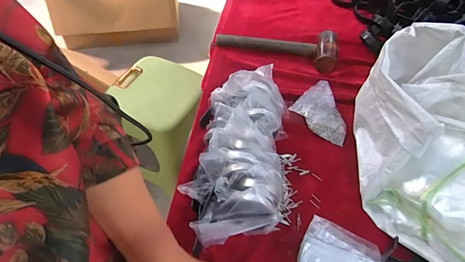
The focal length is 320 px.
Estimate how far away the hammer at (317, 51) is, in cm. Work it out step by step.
Edge pixels: (213, 44), (337, 44)
True size across the view ≈ 30.3 cm
Apparent size = 337 - 213 = 124 px
Depth = focal length · true size / apparent size = 320 · 30.3 / 124 = 78.2 cm
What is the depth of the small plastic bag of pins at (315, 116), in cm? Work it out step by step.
Edge pixels: (296, 99), (342, 145)
True size across the view ≈ 13.4 cm
Apparent size = √((342 - 296)² + (145 - 99)²) = 65 px
Depth = focal length · true size / apparent size = 320 · 13.4 / 65 = 66.0 cm
